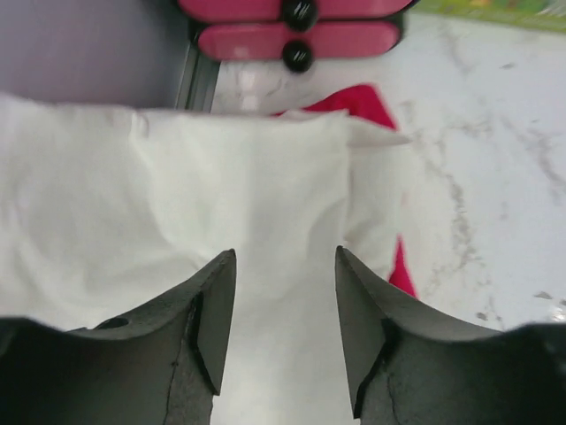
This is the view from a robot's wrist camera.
Along the viewing direction, how far away is pixel <200, 33> (m)? 0.299 m.
What distance is there between pixel <106, 185> and pixel <122, 95> (m)? 0.128 m.
For this image, determine the depth of pixel <401, 304>. [m] 0.087 m.
